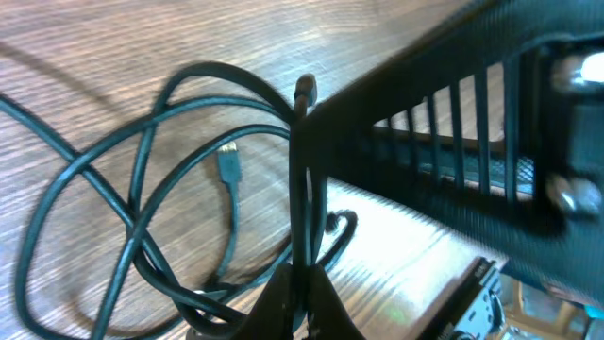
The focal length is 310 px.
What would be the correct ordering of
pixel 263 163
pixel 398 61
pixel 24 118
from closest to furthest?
pixel 398 61 < pixel 24 118 < pixel 263 163

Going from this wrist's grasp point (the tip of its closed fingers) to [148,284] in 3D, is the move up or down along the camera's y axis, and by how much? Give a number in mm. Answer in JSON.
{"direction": "down", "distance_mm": 37}

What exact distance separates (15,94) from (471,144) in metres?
0.200

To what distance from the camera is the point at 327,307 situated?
0.066m

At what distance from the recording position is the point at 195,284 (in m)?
0.207

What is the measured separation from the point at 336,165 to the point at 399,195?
1.9 centimetres

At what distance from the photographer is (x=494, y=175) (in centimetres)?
7.1

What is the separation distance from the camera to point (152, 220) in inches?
7.44

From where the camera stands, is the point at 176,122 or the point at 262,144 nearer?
the point at 176,122

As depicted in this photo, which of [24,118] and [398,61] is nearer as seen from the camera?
[398,61]

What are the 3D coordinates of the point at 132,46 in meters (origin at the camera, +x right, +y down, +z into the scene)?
(-0.098, -0.072, 0.176)

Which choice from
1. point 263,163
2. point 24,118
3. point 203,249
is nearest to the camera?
point 24,118

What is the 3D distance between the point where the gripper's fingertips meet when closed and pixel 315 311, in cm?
3.1

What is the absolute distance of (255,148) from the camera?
0.736 ft

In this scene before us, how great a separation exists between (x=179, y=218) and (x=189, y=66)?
0.320ft

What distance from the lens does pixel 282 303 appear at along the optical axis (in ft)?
0.222

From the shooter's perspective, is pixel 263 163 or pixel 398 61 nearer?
pixel 398 61

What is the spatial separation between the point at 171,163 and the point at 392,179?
15.7 centimetres

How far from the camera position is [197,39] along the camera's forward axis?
0.196m

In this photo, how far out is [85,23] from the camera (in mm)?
163

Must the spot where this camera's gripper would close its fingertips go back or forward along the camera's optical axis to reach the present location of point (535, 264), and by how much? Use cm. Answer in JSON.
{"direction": "back", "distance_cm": 3.5}

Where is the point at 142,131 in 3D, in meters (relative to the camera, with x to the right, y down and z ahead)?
(-0.094, -0.023, 0.179)

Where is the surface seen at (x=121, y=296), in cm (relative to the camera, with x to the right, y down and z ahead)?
(-10.9, 7.5, 18.3)

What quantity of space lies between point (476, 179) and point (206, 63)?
0.179m

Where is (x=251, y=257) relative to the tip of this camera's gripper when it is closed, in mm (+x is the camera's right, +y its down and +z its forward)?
(-37, 31, 134)

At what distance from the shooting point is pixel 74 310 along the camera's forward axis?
0.557 ft
